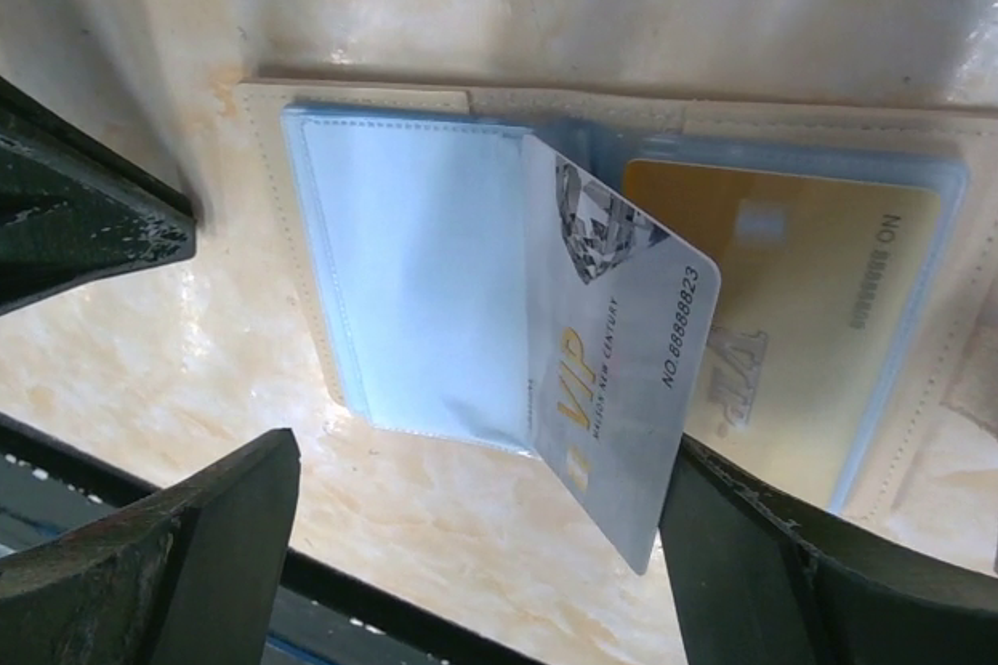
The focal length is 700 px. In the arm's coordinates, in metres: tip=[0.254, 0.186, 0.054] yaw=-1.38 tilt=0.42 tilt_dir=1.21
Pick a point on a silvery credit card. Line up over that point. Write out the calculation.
Silvery credit card: pixel (620, 279)
Going straight down, the gripper lands at: (519, 358)
Error right in the picture ≈ 0.025 m
Error up in the picture ≈ 0.042 m
Picture right, in the arm's axes = (cos(yaw), sin(yaw)) = (cos(-1.38), sin(-1.38)) = (0.190, -0.982)
Picture up, in the arm's axes = (-sin(yaw), cos(yaw)) = (0.982, 0.190)
Move = error right × picture right + error up × picture up = 0.025 × (0.190, -0.982) + 0.042 × (0.982, 0.190) = (0.046, -0.017) m
New position = tip + move = (0.254, 0.186) + (0.046, -0.017) = (0.300, 0.169) m
Distance to move = √(0.046² + (-0.017)²) = 0.049 m
Lined up already (within 0.02 m)? 0.049 ≥ 0.02, so no
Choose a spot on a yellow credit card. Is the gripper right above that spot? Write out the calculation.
Yellow credit card: pixel (814, 242)
Going straight down, the gripper lands at: (519, 358)
Error right in the picture ≈ 0.059 m
Error up in the picture ≈ 0.041 m
Picture right, in the arm's axes = (cos(yaw), sin(yaw)) = (cos(-1.38), sin(-1.38)) = (0.190, -0.982)
Picture up, in the arm's axes = (-sin(yaw), cos(yaw)) = (0.982, 0.190)
Move = error right × picture right + error up × picture up = 0.059 × (0.190, -0.982) + 0.041 × (0.982, 0.190) = (0.051, -0.050) m
New position = tip + move = (0.254, 0.186) + (0.051, -0.050) = (0.305, 0.136) m
Distance to move = √(0.051² + (-0.050)²) = 0.071 m
Lined up (within 0.02 m)? 0.071 ≥ 0.02, so no
